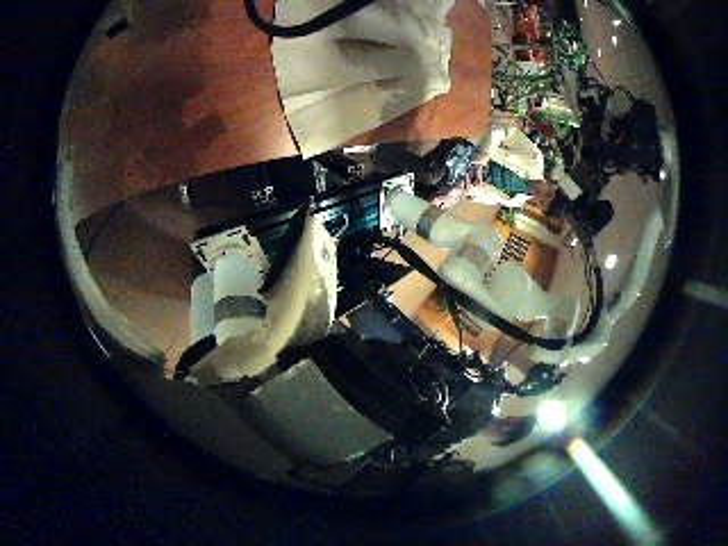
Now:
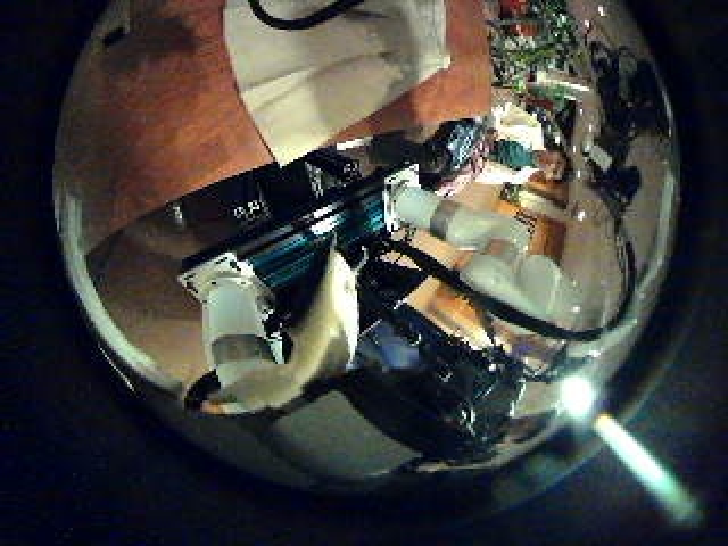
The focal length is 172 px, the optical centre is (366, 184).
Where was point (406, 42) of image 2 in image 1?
[412, 67]
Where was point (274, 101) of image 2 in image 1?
[305, 108]
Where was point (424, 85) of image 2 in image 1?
[426, 105]
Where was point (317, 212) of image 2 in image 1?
[320, 203]
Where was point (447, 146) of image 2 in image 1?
[445, 162]
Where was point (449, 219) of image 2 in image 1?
[433, 221]
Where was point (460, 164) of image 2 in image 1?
[455, 180]
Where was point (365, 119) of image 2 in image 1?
[373, 129]
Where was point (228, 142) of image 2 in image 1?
[265, 133]
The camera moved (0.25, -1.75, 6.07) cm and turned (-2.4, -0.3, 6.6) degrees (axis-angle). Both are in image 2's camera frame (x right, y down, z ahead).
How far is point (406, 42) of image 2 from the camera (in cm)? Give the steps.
Same point in image 1: (412, 67)
Lens distortion: too large to triangulate
Depth by eye: about 24.0 cm
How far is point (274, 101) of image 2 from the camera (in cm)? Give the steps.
Same point in image 1: (305, 108)
Lens distortion: too large to triangulate
Depth by eye: about 17.4 cm
